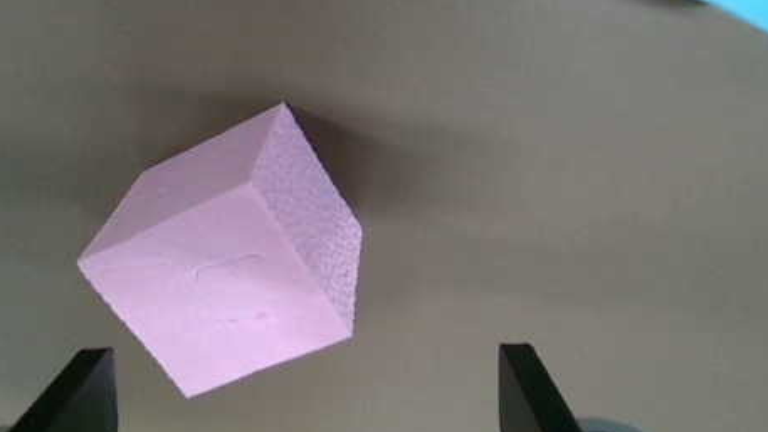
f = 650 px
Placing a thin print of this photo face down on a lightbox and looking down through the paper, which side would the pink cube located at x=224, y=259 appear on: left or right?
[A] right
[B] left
A
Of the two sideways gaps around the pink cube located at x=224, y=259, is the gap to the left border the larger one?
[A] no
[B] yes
A
